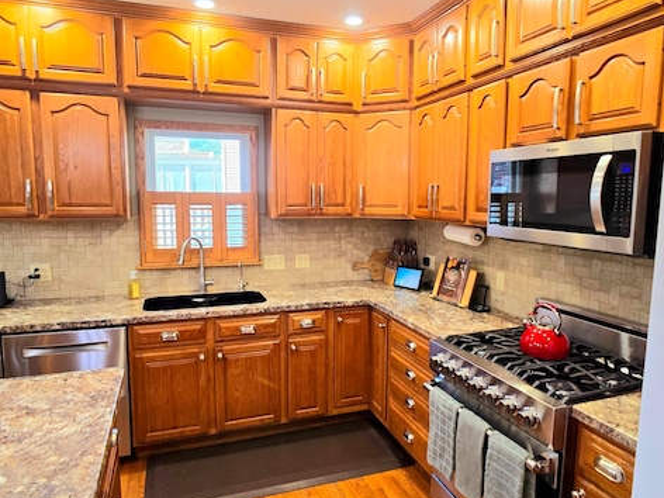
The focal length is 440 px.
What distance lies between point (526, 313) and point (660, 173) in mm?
1196

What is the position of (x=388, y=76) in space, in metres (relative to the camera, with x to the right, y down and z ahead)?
(0.39, -1.18, 3.05)

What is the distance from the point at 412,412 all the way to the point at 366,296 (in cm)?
86

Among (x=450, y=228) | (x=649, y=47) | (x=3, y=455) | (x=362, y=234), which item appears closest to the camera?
(x=3, y=455)

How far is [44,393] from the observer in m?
1.43

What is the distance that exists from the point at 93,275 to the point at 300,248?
1.46m

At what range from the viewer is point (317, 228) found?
3.48m

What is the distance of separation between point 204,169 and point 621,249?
259 centimetres

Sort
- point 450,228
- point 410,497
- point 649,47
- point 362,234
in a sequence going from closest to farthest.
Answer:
1. point 649,47
2. point 410,497
3. point 450,228
4. point 362,234

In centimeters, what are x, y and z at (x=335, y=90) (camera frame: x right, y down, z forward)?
(2, -110, 309)

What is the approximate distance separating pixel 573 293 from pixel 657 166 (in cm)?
89

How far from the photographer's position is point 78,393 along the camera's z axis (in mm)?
1435

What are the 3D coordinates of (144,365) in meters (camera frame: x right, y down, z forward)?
(-1.10, 0.68, 2.57)

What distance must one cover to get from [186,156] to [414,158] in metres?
1.59

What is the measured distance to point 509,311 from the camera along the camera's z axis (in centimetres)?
261

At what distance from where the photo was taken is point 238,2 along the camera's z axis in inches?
102

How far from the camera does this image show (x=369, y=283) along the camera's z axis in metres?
3.51

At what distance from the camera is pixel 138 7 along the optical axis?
8.58ft

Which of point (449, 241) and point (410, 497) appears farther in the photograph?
point (449, 241)

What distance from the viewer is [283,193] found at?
10.0 feet

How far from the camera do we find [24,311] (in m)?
2.60

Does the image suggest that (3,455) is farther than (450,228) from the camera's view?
No

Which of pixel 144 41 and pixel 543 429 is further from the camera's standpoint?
pixel 144 41
